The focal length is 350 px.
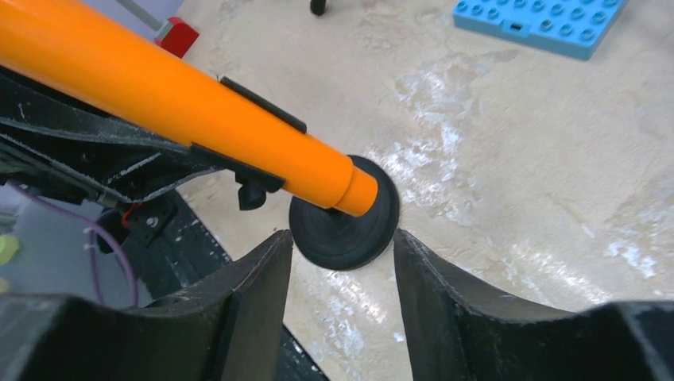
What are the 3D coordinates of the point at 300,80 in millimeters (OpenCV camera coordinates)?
(-54, -141, 425)

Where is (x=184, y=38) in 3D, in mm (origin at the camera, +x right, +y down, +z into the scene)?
(-254, -251, 548)

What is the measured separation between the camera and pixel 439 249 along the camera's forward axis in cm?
29.3

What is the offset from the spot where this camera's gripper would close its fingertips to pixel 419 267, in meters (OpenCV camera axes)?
(0.023, -0.006, -0.050)

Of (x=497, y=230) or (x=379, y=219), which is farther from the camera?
(x=379, y=219)

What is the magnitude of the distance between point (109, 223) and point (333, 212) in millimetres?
379

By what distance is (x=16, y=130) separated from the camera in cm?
16.8

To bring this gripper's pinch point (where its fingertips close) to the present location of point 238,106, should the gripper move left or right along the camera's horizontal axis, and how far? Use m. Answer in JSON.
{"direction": "left", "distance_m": 0.042}

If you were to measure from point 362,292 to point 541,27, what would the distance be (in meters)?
0.274

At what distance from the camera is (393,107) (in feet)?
1.159

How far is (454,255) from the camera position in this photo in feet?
0.938

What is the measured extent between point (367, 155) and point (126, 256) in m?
0.361

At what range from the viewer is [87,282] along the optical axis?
0.489 metres

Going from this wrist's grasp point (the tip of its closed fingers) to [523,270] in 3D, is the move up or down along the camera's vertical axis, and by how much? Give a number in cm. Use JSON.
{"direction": "down", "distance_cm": 3.1}

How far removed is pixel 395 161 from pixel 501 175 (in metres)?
0.096

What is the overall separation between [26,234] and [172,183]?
0.620 metres

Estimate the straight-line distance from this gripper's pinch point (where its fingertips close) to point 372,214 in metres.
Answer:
0.167

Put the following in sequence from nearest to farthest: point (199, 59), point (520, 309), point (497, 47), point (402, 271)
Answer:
point (520, 309) → point (402, 271) → point (497, 47) → point (199, 59)

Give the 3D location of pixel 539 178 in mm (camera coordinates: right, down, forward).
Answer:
(156, -14, 273)

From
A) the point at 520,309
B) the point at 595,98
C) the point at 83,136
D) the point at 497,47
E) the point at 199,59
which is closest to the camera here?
the point at 520,309

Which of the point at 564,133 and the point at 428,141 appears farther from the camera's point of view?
the point at 428,141

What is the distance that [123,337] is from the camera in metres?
0.042

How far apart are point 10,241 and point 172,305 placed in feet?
2.524

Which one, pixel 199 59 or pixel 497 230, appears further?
pixel 199 59

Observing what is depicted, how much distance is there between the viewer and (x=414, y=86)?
0.349 meters

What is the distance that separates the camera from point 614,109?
0.263m

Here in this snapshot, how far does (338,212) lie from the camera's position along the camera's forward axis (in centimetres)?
32.7
